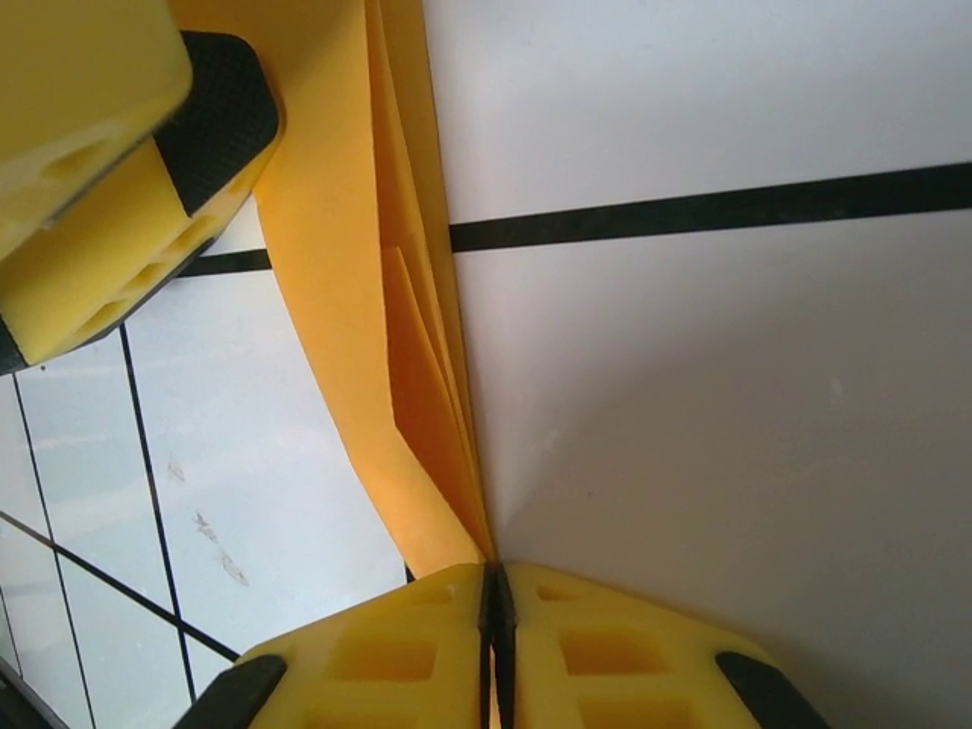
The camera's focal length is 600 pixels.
left/right + up/down from the gripper axis to the paper located at column 357, row 290
Answer:
left 0.9 inches, then up 1.7 inches
How far in front of the end effector tip, along its axis, is the paper located at column 357, row 290?
Answer:
~0.8 inches
